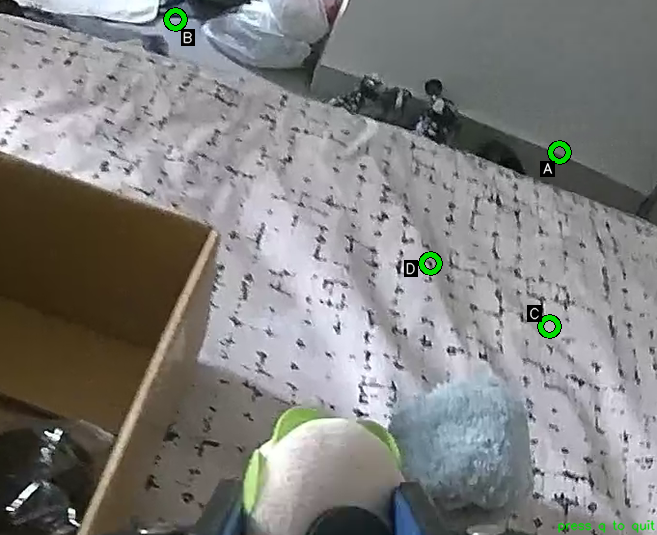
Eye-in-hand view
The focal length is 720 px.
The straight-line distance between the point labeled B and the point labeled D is 1332 millimeters.
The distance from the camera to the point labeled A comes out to 1696 millimeters.
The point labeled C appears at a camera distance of 542 millimeters.
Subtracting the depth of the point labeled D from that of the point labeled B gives 1101 millimeters.
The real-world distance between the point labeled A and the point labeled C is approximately 1264 millimeters.
